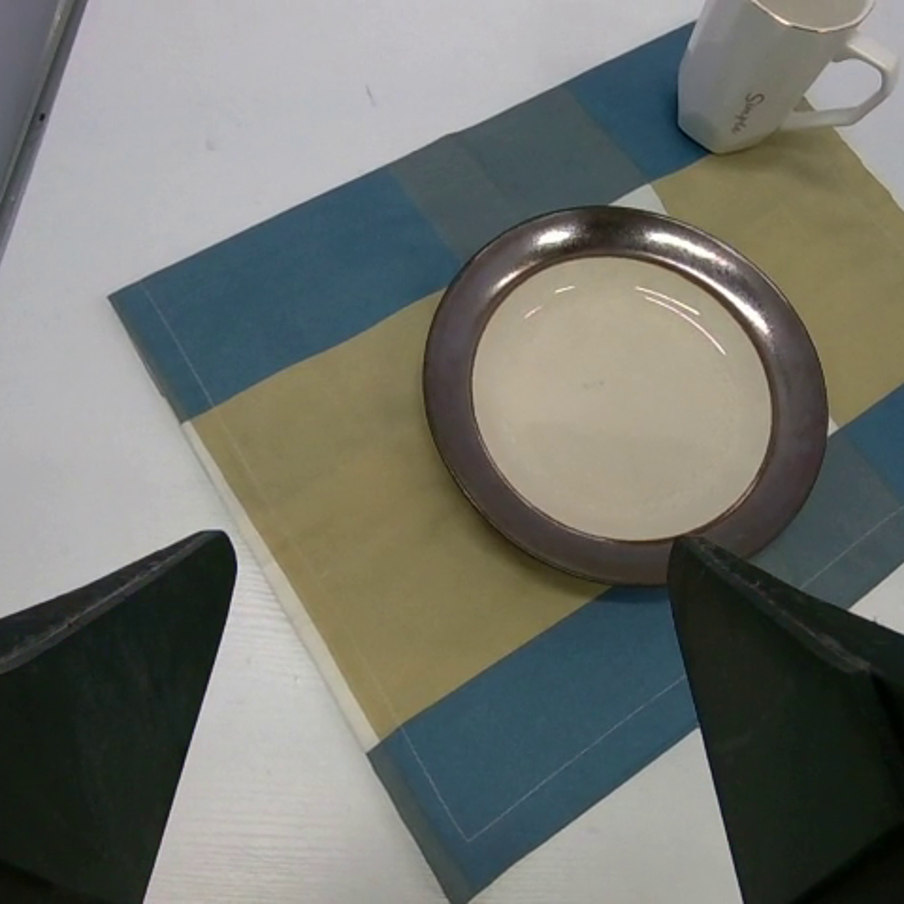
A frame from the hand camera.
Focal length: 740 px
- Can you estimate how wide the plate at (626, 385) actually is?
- 0.221 m wide.
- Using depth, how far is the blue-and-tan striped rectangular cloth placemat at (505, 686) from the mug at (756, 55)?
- Close to 0.368 m.
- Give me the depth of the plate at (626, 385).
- It's roughly 0.416 m from the lens.
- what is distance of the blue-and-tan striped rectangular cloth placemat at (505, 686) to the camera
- It's 0.367 m away.
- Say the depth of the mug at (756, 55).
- It's 0.404 m away.
